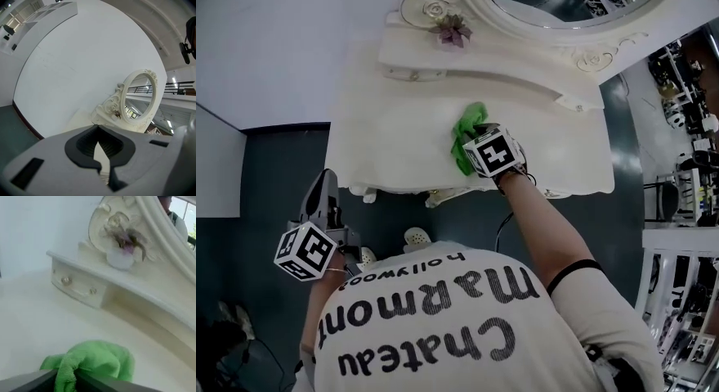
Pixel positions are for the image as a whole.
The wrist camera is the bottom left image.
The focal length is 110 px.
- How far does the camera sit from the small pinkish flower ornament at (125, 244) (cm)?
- 22.1 cm
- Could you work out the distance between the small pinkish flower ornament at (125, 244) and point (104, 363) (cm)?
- 21.5 cm
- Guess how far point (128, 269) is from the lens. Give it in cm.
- 24.9 cm
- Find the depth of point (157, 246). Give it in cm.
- 25.0 cm
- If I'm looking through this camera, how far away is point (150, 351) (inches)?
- 7.7 in
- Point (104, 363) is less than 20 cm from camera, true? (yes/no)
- yes
